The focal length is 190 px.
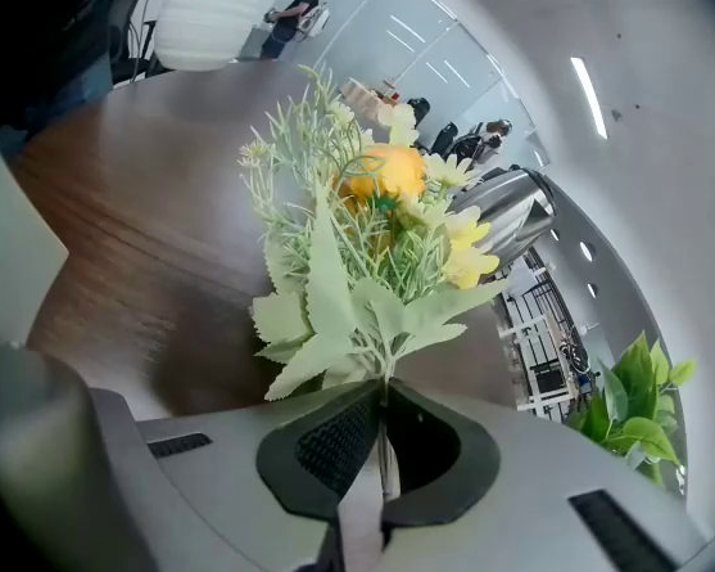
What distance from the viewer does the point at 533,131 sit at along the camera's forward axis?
197.2 centimetres

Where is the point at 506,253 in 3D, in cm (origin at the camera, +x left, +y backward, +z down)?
(-21.0, -22.8, -4.7)

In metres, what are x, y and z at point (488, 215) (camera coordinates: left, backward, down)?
(-0.172, -0.217, -0.096)

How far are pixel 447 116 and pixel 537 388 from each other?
4.31 m

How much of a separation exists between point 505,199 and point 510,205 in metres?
0.01

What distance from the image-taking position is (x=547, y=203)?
0.18 meters

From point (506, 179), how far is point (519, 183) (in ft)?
0.08

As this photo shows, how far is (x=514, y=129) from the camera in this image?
2.07 meters

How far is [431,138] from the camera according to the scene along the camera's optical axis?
2.50 metres

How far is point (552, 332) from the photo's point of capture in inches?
55.20

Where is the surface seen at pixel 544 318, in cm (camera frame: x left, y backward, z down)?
(-197.2, -149.9, 34.5)

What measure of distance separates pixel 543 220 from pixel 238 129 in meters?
0.39

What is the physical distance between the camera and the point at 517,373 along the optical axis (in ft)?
6.54

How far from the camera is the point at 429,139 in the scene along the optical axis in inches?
99.38

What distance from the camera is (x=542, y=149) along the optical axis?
2.15 meters

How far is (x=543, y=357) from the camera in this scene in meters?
2.02
